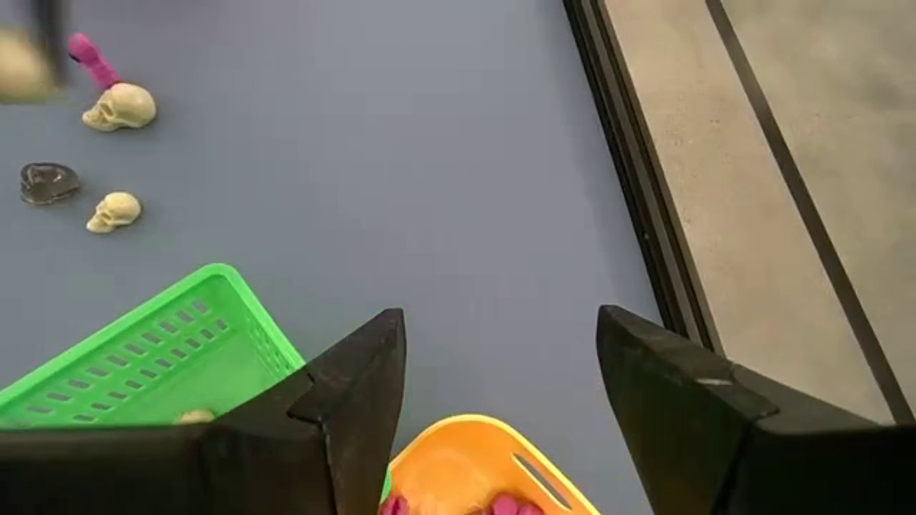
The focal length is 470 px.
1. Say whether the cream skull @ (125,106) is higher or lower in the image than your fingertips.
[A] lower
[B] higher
[B] higher
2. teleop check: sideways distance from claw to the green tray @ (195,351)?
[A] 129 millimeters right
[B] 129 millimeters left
[B] 129 millimeters left
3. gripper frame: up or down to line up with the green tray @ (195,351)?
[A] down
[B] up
[A] down
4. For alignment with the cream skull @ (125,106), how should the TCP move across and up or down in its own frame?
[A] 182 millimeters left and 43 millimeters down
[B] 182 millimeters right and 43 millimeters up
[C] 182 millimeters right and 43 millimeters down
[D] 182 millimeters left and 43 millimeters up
[D] 182 millimeters left and 43 millimeters up
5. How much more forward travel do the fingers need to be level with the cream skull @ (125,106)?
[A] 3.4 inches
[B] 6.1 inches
[B] 6.1 inches
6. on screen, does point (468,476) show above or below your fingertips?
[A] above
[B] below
[B] below
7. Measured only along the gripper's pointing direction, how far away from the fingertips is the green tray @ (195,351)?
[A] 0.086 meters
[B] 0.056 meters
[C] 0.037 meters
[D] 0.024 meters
[A] 0.086 meters
